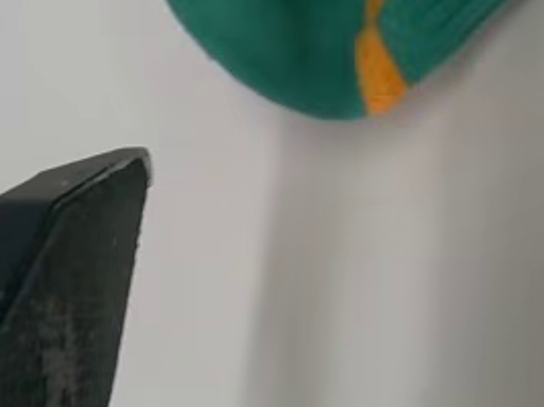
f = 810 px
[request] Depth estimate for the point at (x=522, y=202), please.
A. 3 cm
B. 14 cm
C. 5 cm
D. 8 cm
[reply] B. 14 cm
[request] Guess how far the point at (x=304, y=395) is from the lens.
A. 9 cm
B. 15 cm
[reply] B. 15 cm
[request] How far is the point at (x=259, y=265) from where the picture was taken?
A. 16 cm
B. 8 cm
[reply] A. 16 cm
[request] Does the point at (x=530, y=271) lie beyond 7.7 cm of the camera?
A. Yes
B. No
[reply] A. Yes
